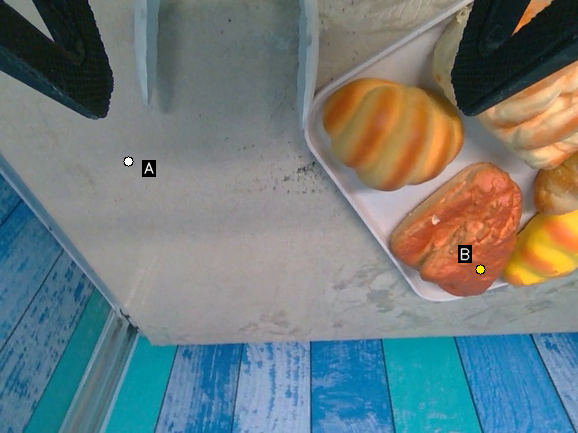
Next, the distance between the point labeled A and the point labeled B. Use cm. 29.2 cm.
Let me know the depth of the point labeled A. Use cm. 27.9 cm.
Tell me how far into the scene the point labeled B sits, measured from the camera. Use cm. 27.9 cm.
